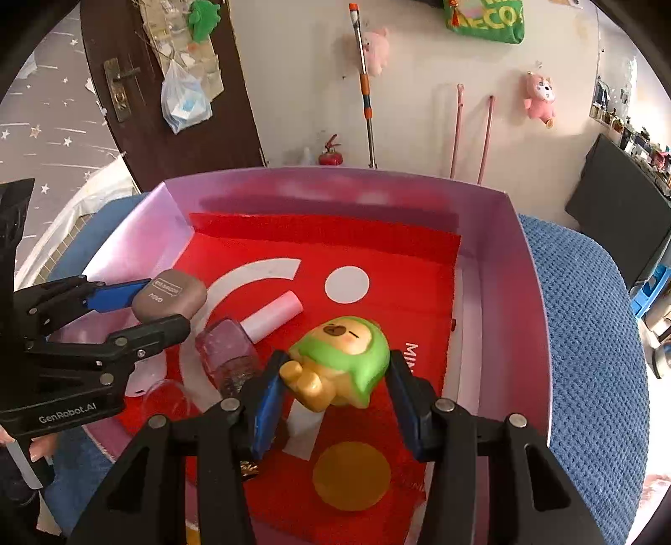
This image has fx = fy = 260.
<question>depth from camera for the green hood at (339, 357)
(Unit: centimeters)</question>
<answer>9.6 centimeters</answer>
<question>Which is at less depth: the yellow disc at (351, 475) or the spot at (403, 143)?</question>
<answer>the yellow disc at (351, 475)</answer>
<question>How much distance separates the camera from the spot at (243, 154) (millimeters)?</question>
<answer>1177 millimeters</answer>
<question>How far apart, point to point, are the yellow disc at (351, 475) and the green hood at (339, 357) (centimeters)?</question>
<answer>6.2 centimeters</answer>
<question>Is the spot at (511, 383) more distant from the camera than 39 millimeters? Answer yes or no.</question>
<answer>yes</answer>
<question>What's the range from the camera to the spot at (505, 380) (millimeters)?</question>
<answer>102 millimeters</answer>
